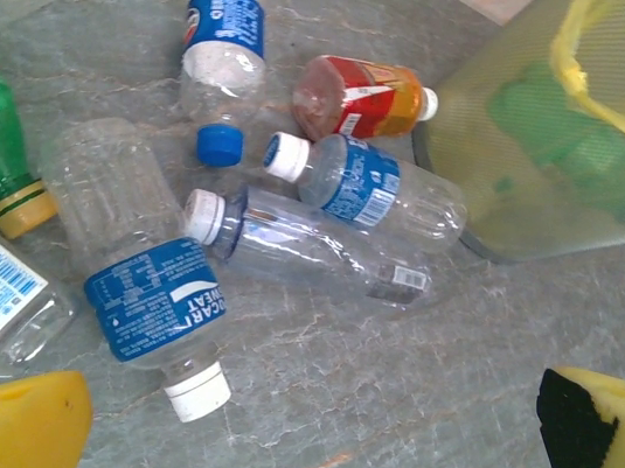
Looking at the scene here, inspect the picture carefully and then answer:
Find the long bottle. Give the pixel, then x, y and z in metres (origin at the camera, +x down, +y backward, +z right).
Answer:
(311, 248), at (0.009, -0.288, -0.001)

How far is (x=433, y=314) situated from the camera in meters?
0.398

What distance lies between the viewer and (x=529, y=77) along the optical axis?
1.080ft

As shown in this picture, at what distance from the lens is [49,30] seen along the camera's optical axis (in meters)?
0.289

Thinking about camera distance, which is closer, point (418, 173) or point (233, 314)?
point (233, 314)

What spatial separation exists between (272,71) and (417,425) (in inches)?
12.04

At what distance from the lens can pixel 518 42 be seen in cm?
35.0

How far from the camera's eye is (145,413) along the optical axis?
0.856 ft

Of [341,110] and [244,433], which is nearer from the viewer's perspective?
[244,433]

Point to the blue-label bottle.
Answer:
(153,298)

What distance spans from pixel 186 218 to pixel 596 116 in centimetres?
25.4

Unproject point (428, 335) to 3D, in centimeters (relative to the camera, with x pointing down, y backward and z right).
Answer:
(8.5, -38.9, 9.7)

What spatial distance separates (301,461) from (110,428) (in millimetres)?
123

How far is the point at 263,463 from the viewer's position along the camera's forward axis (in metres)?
0.288

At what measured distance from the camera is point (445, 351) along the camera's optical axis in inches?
15.52

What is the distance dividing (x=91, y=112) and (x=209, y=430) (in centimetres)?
21.2

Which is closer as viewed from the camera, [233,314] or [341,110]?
[233,314]

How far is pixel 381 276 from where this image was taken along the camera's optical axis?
1.018 feet

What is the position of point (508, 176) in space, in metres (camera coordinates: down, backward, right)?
(-0.045, -0.362, 0.155)
